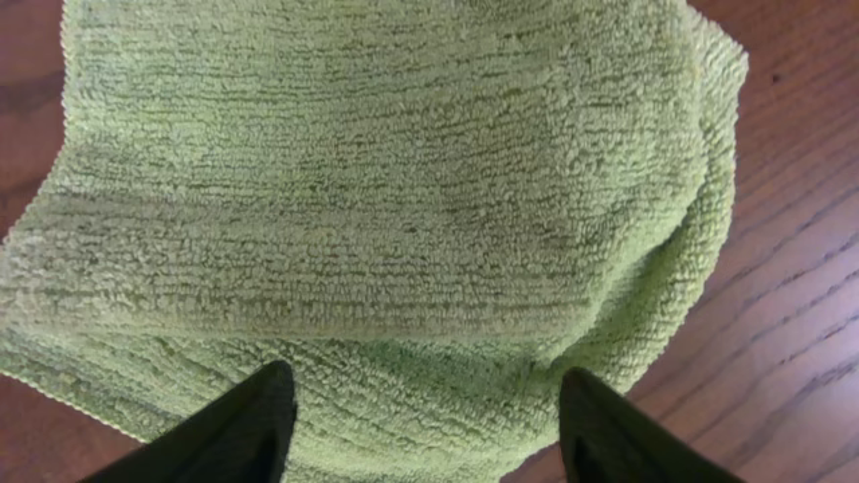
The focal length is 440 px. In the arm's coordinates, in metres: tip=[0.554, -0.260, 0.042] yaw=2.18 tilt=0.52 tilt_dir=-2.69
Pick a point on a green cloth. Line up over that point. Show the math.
Green cloth: pixel (392, 192)
Going straight down, the gripper lands at: (415, 369)
Offset right in the image ≈ -0.007 m
Offset up in the image ≈ 0.053 m
Image right, in the arm's axes = (cos(yaw), sin(yaw)) = (cos(2.18), sin(2.18)) = (-0.572, 0.820)
Image up, in the arm's axes = (-sin(yaw), cos(yaw)) = (-0.820, -0.572)
Move = offset right · image right + offset up · image up = -0.007 · (-0.572, 0.820) + 0.053 · (-0.820, -0.572) = (-0.039, -0.036) m
New position = tip + move = (0.554, -0.260) + (-0.039, -0.036) = (0.515, -0.296) m
Distance to move = √((-0.039)² + (-0.036)²) = 0.053 m
Lined up before the move (within 0.02 m)? 0.053 ≥ 0.02, so no
